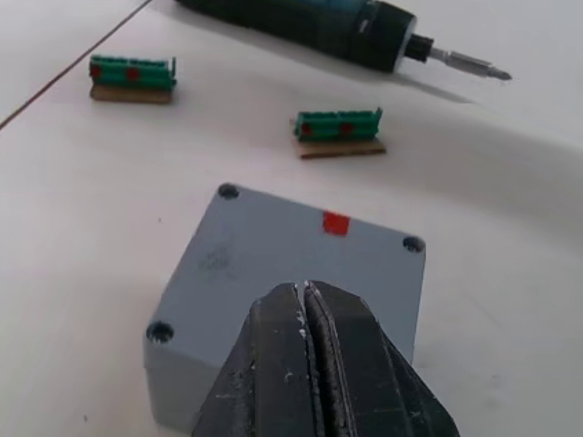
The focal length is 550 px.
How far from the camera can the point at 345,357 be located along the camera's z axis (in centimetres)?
7.0

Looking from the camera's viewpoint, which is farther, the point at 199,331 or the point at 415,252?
the point at 415,252

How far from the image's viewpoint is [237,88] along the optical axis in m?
0.337

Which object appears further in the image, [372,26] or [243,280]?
[372,26]

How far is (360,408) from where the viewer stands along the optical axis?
0.062 metres

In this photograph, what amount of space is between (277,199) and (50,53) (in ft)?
0.722

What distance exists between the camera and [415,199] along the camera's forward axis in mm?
296

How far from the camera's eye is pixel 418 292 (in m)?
0.179

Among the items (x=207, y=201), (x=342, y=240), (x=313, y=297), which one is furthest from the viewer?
(x=207, y=201)

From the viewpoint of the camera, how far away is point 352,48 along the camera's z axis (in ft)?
1.182

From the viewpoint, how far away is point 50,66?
1.058ft

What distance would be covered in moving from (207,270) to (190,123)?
157 mm

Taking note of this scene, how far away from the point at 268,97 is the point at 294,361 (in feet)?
0.930

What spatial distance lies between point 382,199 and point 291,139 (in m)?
0.062

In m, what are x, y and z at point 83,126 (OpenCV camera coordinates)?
(-0.114, -0.051, 0.292)

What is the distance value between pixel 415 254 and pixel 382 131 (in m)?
0.155

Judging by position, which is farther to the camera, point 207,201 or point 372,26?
point 372,26

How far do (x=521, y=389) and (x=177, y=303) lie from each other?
15.2cm

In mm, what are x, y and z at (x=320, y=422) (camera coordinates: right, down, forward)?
(3, 24, 62)

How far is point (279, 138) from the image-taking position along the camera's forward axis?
0.310 m

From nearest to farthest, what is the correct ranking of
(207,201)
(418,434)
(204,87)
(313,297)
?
(418,434), (313,297), (207,201), (204,87)

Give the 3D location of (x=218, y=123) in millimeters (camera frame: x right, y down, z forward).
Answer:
(-42, -54, 311)

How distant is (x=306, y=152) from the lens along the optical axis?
0.301 m
